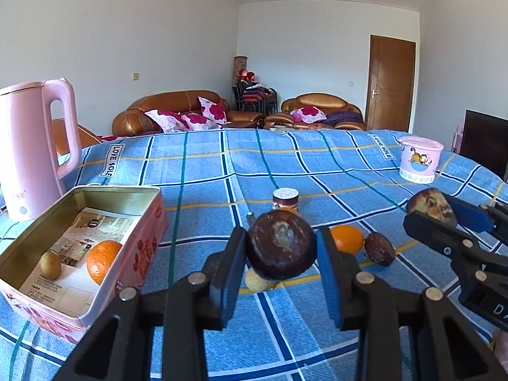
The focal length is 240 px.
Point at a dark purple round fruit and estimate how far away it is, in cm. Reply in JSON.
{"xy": [280, 248], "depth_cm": 10.8}
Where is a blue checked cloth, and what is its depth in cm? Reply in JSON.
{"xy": [280, 356], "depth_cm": 12.5}
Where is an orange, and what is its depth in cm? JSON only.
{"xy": [100, 257], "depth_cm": 14.6}
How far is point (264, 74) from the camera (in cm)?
429.6
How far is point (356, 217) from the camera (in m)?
0.31
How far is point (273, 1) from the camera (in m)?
3.77
